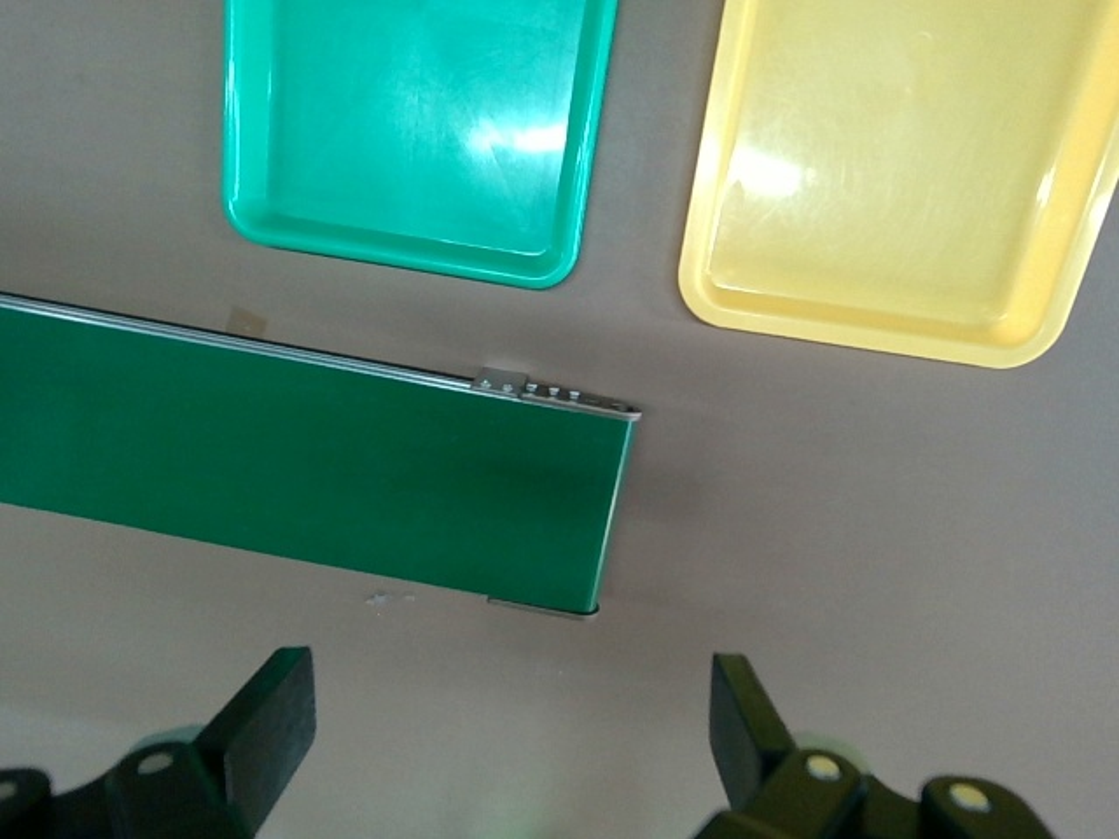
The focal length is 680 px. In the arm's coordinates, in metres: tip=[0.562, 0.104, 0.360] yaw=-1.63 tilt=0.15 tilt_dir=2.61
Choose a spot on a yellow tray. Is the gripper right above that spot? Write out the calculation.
Yellow tray: pixel (906, 173)
Where the gripper would land: (574, 398)
Gap right in the image: about 0.226 m
Gap up in the image: about 0.146 m
Image right, in the arm's axes = (cos(yaw), sin(yaw)) = (cos(-1.63), sin(-1.63)) = (-0.059, -0.998)
Image up, in the arm's axes = (-sin(yaw), cos(yaw)) = (0.998, -0.059)
Move = gap right * image right + gap up * image up = 0.226 * (-0.059, -0.998) + 0.146 * (0.998, -0.059) = (0.132, -0.234) m
Target = tip + move = (0.562, 0.104) + (0.132, -0.234) = (0.694, -0.130) m
Distance to move = sqrt(0.132^2 + (-0.234)^2) = 0.269 m
Lined up (within 0.02 m)? 0.269 >= 0.02, so no
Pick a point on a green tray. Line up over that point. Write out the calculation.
Green tray: pixel (406, 131)
Where the gripper would land: (574, 398)
Gap right in the image: about -0.119 m
Gap up in the image: about 0.179 m
Image right, in the arm's axes = (cos(yaw), sin(yaw)) = (cos(-1.63), sin(-1.63)) = (-0.059, -0.998)
Image up, in the arm's axes = (-sin(yaw), cos(yaw)) = (0.998, -0.059)
Move = gap right * image right + gap up * image up = -0.119 * (-0.059, -0.998) + 0.179 * (0.998, -0.059) = (0.186, 0.108) m
Target = tip + move = (0.562, 0.104) + (0.186, 0.108) = (0.748, 0.212) m
Distance to move = sqrt(0.186^2 + 0.108^2) = 0.215 m
Lined up before moving (within 0.02 m)? 0.215 >= 0.02, so no
